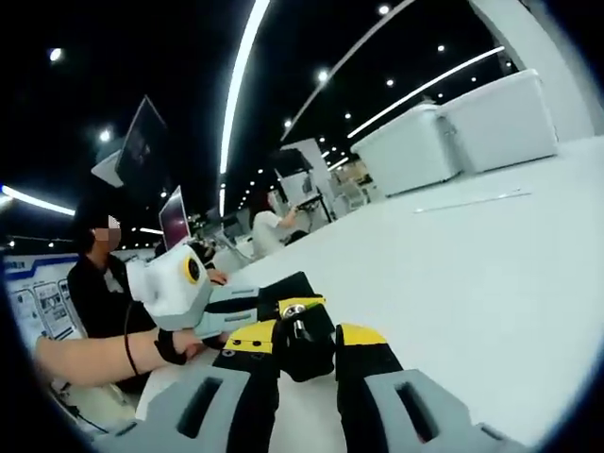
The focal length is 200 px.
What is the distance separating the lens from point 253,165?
17.146 feet

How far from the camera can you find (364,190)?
10.902 feet

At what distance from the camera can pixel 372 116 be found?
454.8 cm

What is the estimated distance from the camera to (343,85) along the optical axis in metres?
3.350

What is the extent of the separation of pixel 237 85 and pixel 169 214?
201.6 centimetres

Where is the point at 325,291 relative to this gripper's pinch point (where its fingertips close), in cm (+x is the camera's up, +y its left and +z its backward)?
(-3.1, -0.8, -13.2)

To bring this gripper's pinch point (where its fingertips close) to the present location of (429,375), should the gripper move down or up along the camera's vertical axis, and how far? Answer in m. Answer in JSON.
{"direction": "down", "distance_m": 0.030}

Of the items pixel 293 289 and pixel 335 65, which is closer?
pixel 293 289

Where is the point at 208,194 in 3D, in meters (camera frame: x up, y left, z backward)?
(0.906, 2.840, -4.959)

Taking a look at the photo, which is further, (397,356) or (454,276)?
(454,276)

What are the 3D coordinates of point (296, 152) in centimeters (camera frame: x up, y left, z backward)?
(88.1, 16.2, -222.0)

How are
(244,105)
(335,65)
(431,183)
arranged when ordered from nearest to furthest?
(431,183) → (335,65) → (244,105)

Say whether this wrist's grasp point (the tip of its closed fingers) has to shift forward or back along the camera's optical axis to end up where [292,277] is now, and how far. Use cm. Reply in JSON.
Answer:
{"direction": "forward", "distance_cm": 7.1}

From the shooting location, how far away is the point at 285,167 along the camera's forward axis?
81.08 inches

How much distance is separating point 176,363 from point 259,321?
0.121 metres

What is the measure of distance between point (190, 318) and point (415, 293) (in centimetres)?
21.2

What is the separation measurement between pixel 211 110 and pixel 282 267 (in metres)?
3.201

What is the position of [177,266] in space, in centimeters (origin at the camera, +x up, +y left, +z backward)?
(-3.6, 12.3, -15.3)

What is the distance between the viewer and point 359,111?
4600mm

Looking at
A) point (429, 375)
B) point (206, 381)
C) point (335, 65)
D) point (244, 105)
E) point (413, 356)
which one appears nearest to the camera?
point (206, 381)

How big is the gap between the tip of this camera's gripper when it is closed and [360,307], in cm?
7.6

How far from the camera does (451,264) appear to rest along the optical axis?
16.9cm

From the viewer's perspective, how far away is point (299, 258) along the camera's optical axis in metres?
0.503

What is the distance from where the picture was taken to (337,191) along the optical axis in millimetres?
3659

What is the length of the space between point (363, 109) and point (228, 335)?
567.6cm

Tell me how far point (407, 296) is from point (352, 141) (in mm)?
5408

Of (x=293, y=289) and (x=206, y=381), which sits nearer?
(x=206, y=381)
